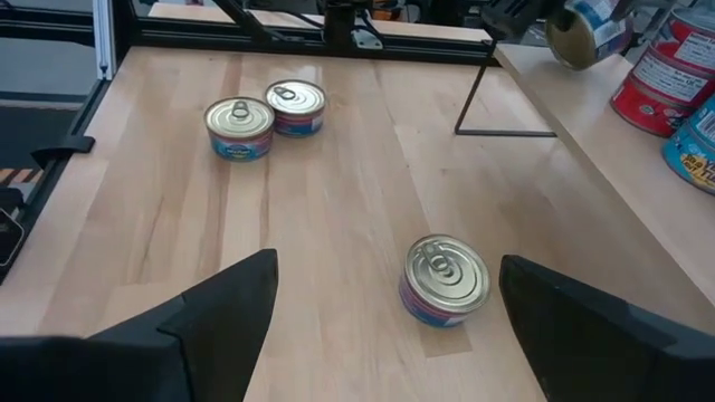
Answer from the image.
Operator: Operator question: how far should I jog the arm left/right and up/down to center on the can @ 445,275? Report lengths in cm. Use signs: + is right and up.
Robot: (7.2, -13.0)
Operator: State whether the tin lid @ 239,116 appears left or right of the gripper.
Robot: left
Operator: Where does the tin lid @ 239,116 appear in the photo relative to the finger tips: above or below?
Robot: above
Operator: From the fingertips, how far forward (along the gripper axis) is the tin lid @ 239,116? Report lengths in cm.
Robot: 37.3
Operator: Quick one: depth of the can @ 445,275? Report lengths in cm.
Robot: 34.5
